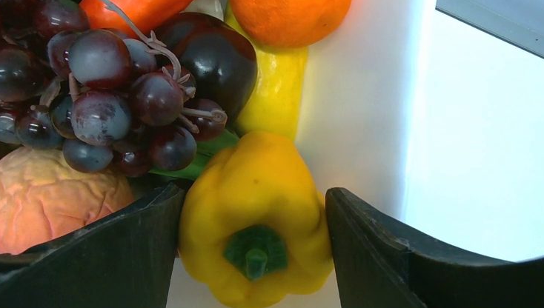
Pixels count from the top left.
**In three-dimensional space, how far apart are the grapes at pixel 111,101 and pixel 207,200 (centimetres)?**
Roughly 5.0 centimetres.

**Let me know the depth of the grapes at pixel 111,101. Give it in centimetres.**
That's 10.9 centimetres.

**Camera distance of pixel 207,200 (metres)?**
The depth is 0.121 metres.

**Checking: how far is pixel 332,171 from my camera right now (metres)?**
Looks like 0.191 metres.

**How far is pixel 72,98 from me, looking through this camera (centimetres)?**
11.3 centimetres from the camera.

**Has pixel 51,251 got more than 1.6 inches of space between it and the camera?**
Yes

